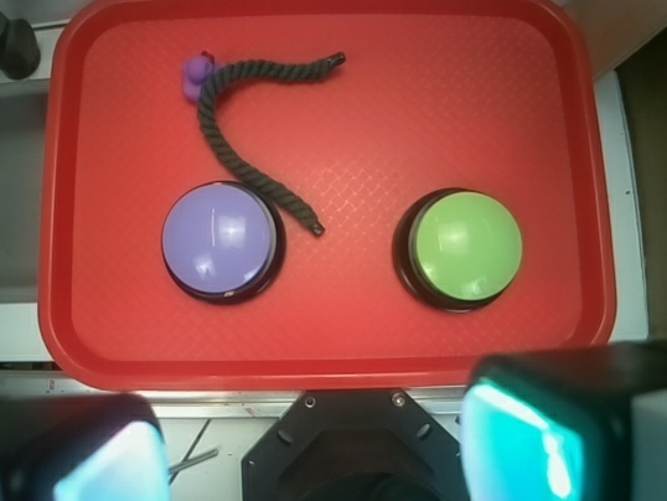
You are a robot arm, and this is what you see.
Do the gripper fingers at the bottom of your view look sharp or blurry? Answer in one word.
Blurry

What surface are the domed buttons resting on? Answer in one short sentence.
They are resting on a red tray with a textured surface.

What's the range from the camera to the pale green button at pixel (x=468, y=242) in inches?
10.2 inches or so.

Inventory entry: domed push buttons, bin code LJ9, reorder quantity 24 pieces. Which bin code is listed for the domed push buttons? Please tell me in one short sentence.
The bin code listed for the domed push buttons is LJ9.

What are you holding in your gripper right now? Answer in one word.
Nothing

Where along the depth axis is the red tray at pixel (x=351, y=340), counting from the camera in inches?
That's 11.2 inches.

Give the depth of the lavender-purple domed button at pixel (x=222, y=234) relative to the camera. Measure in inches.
The camera is 10.3 inches from the lavender-purple domed button at pixel (x=222, y=234).

